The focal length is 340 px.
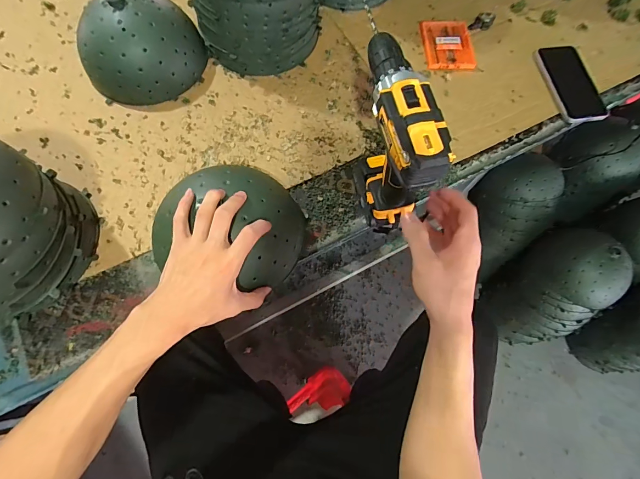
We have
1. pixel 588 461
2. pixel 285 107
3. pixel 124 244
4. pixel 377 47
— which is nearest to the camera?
pixel 377 47

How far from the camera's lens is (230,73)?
0.616 metres

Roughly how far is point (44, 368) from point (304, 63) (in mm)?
625

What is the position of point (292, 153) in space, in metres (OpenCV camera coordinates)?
(-0.046, -0.142, 0.560)

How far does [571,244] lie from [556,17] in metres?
0.525

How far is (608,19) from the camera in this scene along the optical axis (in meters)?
0.723

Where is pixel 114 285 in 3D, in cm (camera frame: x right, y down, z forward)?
(-29.0, 6.5, 47.8)

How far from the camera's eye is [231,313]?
40.1 cm

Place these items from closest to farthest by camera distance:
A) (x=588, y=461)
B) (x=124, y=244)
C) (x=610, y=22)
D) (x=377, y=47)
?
(x=377, y=47) < (x=124, y=244) < (x=610, y=22) < (x=588, y=461)

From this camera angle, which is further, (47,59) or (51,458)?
(47,59)

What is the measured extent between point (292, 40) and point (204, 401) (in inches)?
24.11

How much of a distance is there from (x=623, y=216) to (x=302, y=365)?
1101mm

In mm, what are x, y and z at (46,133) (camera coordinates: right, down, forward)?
(-454, -175, 562)

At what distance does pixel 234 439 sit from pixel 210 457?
4.0 cm

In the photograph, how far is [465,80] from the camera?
63.5cm

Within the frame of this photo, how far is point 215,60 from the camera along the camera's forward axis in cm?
62.0

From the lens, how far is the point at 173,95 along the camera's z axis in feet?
1.914

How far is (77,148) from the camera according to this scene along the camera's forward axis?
0.553 metres

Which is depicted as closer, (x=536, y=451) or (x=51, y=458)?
(x=51, y=458)

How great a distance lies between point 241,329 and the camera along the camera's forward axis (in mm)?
1036

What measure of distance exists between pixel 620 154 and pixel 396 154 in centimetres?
99.1

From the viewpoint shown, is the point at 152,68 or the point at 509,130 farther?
the point at 509,130

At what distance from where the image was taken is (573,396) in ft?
3.829
